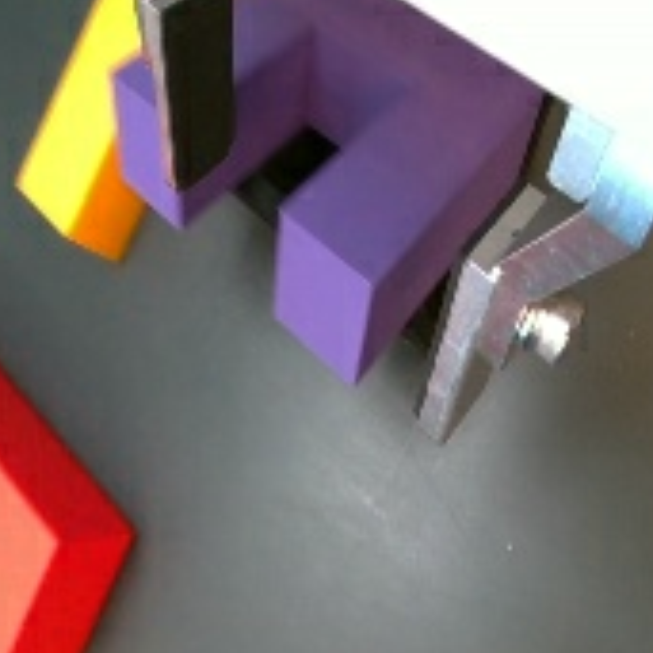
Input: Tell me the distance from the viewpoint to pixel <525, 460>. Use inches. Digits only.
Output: 8.6
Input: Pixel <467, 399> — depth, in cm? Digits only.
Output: 13.2
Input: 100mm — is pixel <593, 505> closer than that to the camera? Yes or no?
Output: No
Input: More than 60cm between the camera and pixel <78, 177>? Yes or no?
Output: No
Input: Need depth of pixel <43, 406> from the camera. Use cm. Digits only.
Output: 28.6
